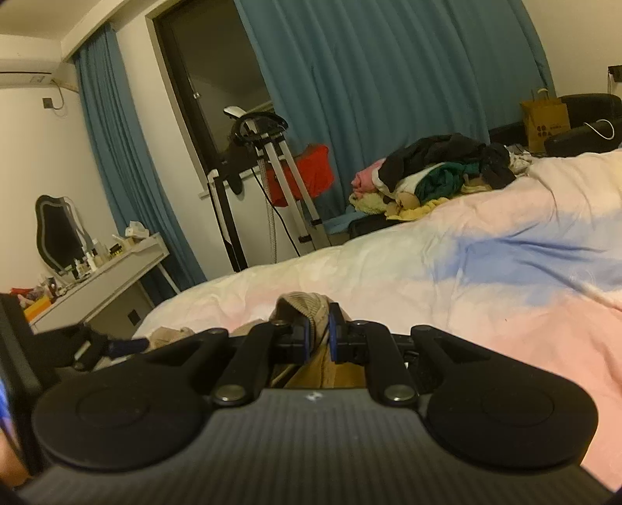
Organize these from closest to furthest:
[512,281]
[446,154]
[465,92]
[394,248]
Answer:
[512,281] → [394,248] → [446,154] → [465,92]

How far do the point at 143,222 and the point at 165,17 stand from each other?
1.63 metres

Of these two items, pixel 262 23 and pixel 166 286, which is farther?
pixel 166 286

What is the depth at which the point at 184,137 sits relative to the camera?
174.8cm

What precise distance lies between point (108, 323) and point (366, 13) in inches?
93.48

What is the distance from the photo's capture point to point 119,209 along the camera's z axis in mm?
1767

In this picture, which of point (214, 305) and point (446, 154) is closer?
point (214, 305)

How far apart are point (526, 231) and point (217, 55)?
2.05 m

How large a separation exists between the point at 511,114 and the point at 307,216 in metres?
1.30

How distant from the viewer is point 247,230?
1.85 m

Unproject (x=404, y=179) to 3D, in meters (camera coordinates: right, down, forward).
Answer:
(0.359, -0.257, 1.117)

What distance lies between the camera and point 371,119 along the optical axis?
4.705 ft

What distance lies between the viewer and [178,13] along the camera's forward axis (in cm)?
147.5

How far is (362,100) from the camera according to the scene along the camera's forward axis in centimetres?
140.9

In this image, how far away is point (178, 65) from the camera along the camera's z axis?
1.64 meters

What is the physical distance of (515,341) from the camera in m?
0.22

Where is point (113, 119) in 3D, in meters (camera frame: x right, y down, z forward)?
(-1.483, -0.906, 1.583)

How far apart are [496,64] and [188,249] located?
232.3 centimetres

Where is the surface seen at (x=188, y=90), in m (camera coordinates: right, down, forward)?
(-0.913, -1.091, 1.712)

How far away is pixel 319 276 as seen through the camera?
532 mm

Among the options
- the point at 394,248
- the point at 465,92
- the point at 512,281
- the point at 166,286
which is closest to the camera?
the point at 512,281

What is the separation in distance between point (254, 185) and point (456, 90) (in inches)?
52.10

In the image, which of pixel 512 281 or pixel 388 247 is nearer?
pixel 512 281
